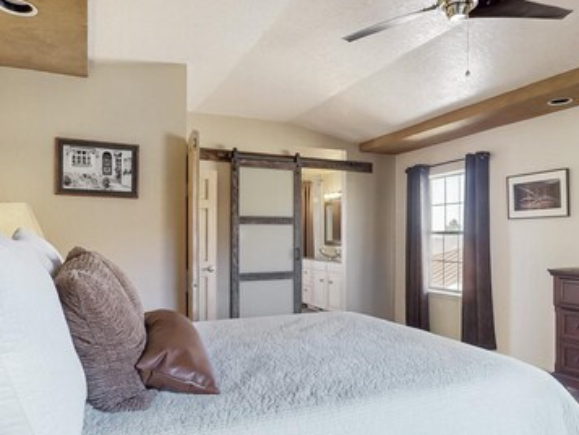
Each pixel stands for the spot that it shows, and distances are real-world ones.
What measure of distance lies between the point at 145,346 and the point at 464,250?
395 centimetres

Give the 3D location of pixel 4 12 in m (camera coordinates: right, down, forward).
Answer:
(-1.48, -1.06, 2.37)

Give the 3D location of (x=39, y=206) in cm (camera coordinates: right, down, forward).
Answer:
(-176, -7, 317)

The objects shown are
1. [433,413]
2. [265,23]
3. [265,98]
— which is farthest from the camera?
[265,98]

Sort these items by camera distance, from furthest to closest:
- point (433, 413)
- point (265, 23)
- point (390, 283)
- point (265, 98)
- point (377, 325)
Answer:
point (390, 283) → point (265, 98) → point (265, 23) → point (377, 325) → point (433, 413)

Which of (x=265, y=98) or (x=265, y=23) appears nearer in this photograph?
(x=265, y=23)

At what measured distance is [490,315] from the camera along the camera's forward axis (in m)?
4.34

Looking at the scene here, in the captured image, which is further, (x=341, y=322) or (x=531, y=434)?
(x=341, y=322)

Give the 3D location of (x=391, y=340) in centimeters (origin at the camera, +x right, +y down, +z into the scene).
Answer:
(48, 57, 203)

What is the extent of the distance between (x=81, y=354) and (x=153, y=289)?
7.29 ft

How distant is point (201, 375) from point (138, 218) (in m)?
2.22

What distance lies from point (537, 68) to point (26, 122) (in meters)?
3.75

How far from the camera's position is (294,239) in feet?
18.0

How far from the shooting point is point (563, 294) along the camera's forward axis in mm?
3344

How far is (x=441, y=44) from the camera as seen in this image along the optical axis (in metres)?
3.32

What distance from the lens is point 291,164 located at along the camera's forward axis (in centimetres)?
548

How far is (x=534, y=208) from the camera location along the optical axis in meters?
4.04

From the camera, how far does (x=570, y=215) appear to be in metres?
3.77

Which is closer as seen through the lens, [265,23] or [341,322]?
[341,322]

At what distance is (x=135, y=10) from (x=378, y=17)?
5.12 ft

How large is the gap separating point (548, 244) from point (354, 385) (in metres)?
3.29

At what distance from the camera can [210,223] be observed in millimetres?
5084

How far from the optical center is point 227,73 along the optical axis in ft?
13.2
